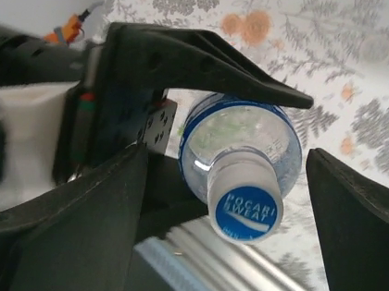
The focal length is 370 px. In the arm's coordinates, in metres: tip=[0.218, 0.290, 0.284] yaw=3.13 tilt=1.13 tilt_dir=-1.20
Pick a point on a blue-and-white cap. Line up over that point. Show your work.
Blue-and-white cap: pixel (245, 208)
Where the gripper would land: (249, 153)
Error right in the image ~ 0.010 m
Error up in the image ~ -0.021 m
Image right, in the arm's axes = (cos(yaw), sin(yaw)) = (cos(3.13), sin(3.13)) = (-1.000, 0.012)
Image up, in the arm's axes = (-sin(yaw), cos(yaw)) = (-0.012, -1.000)
Move = error right * image right + error up * image up = 0.010 * (-1.000, 0.012) + (-0.021) * (-0.012, -1.000) = (-0.010, 0.021) m
New position = tip + move = (0.218, 0.290) + (-0.010, 0.021) = (0.208, 0.311) m
Distance to move = sqrt((-0.010)**2 + 0.021**2) = 0.023 m
Lined up before moving (within 0.02 m)? 0.023 >= 0.02, so no
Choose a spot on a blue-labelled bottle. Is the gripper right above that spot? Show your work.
Blue-labelled bottle: pixel (238, 140)
Where the gripper would land: (249, 153)
Error right in the image ~ -0.011 m
Error up in the image ~ 0.006 m
Image right, in the arm's axes = (cos(yaw), sin(yaw)) = (cos(3.13), sin(3.13)) = (-1.000, 0.012)
Image up, in the arm's axes = (-sin(yaw), cos(yaw)) = (-0.012, -1.000)
Move = error right * image right + error up * image up = -0.011 * (-1.000, 0.012) + 0.006 * (-0.012, -1.000) = (0.011, -0.006) m
New position = tip + move = (0.218, 0.290) + (0.011, -0.006) = (0.229, 0.284) m
Distance to move = sqrt(0.011**2 + (-0.006)**2) = 0.013 m
Lined up (within 0.02 m)? 0.013 < 0.02, so yes
